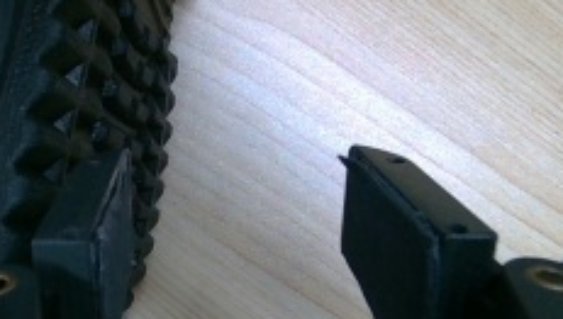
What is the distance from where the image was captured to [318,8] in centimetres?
19.8

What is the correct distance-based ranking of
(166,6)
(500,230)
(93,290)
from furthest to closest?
(500,230) > (166,6) > (93,290)

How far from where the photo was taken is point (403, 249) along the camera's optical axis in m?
0.084

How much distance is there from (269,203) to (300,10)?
0.072 metres

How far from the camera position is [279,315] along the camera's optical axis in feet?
0.566

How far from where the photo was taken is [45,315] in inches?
2.48

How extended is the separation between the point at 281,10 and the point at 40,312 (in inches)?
6.18

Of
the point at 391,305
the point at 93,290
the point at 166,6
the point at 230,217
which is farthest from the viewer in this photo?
the point at 230,217

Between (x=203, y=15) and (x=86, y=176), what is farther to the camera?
(x=203, y=15)

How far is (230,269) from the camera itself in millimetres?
172

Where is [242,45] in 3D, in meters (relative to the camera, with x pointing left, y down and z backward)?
(0.014, -0.041, -0.189)

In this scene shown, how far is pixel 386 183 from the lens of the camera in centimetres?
9.3

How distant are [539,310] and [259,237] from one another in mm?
116

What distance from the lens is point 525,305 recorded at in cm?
6.7

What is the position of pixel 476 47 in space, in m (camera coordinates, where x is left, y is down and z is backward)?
(-0.071, -0.042, -0.209)

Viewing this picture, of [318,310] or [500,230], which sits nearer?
[318,310]

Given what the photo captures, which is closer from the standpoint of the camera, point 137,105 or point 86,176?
point 86,176

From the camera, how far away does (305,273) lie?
177mm

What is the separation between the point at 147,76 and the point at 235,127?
52mm

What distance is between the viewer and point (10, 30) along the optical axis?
0.283 ft

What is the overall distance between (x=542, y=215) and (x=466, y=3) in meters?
0.082

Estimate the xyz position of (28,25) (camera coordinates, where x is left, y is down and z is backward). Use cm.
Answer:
(4.4, -2.3, -8.6)
